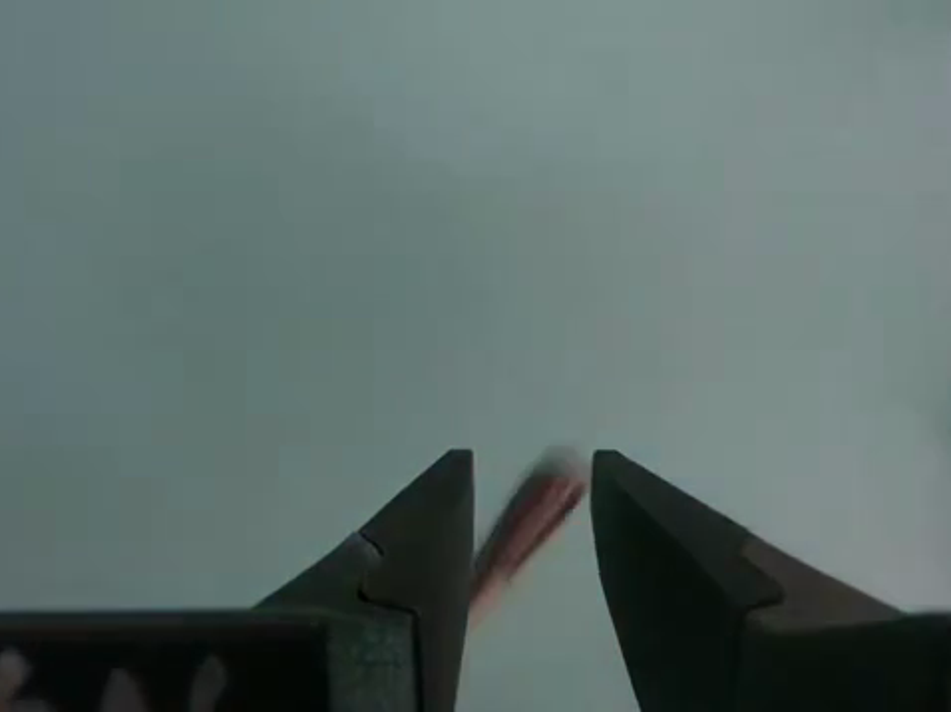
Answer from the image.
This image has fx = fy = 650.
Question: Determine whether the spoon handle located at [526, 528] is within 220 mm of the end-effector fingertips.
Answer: Yes.

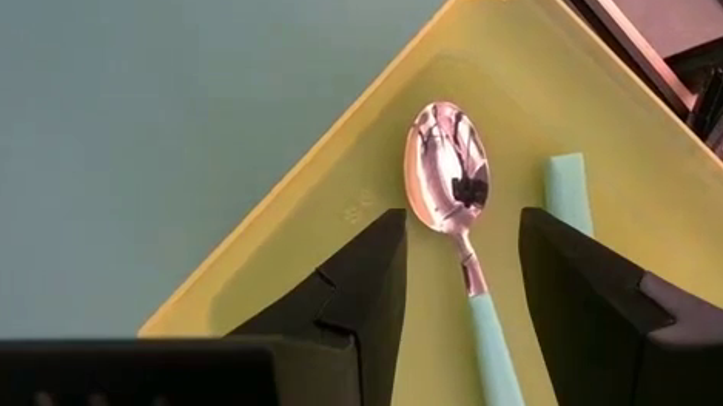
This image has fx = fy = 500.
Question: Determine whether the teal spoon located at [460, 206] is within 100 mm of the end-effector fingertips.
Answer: Yes.

